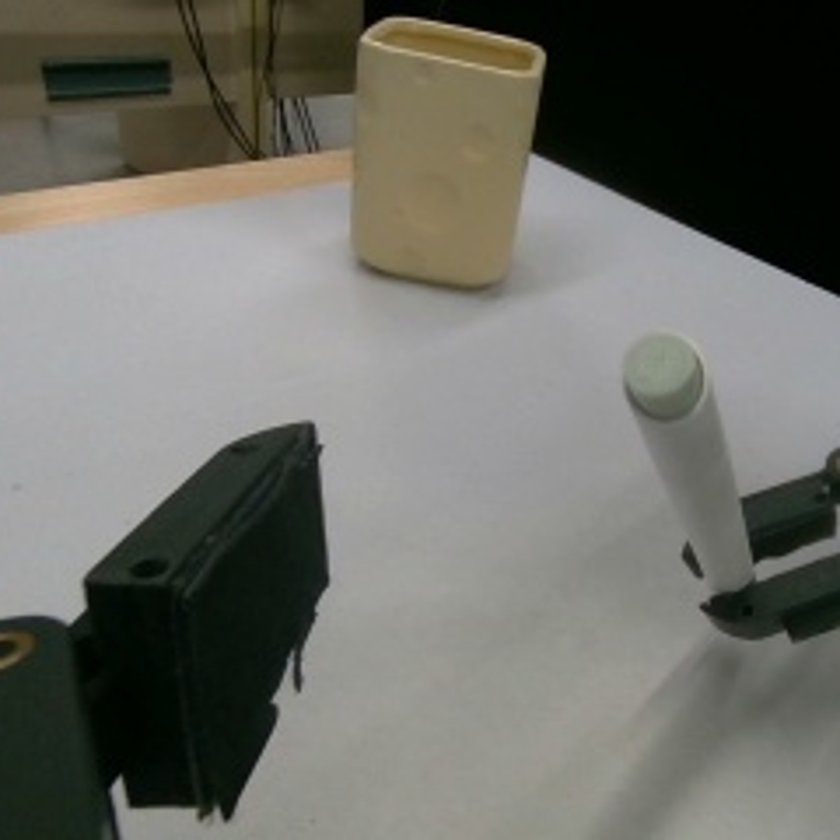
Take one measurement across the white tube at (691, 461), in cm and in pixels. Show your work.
Real span: about 1.2 cm
Endpoints: (661, 474), (726, 448)
Apparent span = sqrt((726 - 661)^2 + (474 - 448)^2) = 70 px
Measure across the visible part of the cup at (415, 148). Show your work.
Real span: about 8.0 cm
Endpoints: (353, 138), (526, 167)
Apparent span = sqrt((526 - 353)^2 + (167 - 138)^2) = 175 px
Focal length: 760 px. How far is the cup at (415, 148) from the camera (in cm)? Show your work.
Depth = focal length * real span / apparent span = 760 * 8.0 / 175 = 34.7 cm
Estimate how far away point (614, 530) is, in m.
0.270
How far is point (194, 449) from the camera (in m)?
0.266
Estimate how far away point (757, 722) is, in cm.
21.7
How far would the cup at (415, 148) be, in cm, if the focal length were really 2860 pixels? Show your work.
Depth = focal length * real span / apparent span = 2860 * 8.0 / 175 = 130.7 cm
